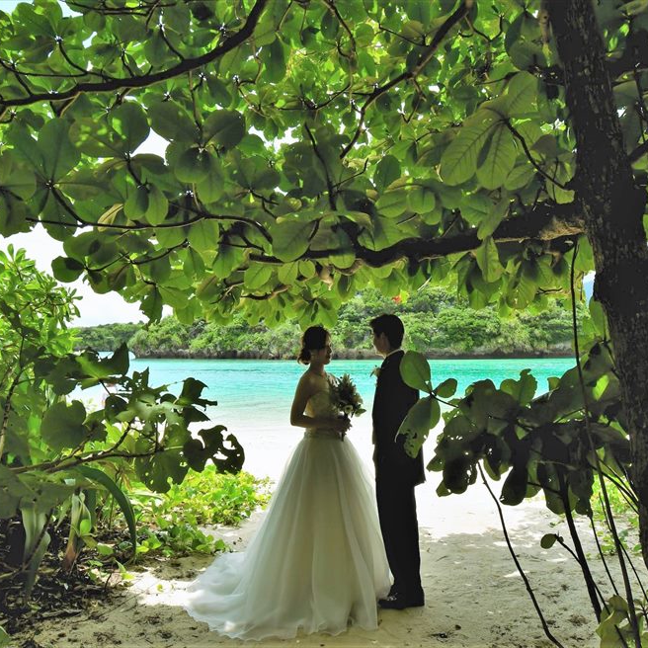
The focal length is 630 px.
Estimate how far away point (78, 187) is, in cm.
233.0
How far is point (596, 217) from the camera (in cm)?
224.3
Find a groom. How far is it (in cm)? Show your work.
Pixel: (395, 467)
Endpoints: (385, 315), (405, 607)
Apparent span = sqrt((405 - 385)**2 + (607 - 315)**2) = 293 px
Actual span ~ 171.7 cm
Distance = focal length * actual span / apparent span = 630 * 171.7 / 293 = 369.2 cm
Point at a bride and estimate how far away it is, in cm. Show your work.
Pixel: (305, 533)
Endpoints: (276, 634), (329, 335)
Apparent span = sqrt((329 - 276)**2 + (634 - 335)**2) = 304 px
Actual span ~ 177.4 cm
Distance = focal length * actual span / apparent span = 630 * 177.4 / 304 = 367.6 cm
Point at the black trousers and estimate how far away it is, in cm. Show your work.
Pixel: (400, 534)
Endpoints: (392, 481), (410, 596)
Apparent span = sqrt((410 - 392)**2 + (596 - 481)**2) = 116 px
Actual span ~ 67.9 cm
Distance = focal length * actual span / apparent span = 630 * 67.9 / 116 = 368.8 cm
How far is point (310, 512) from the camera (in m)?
3.679
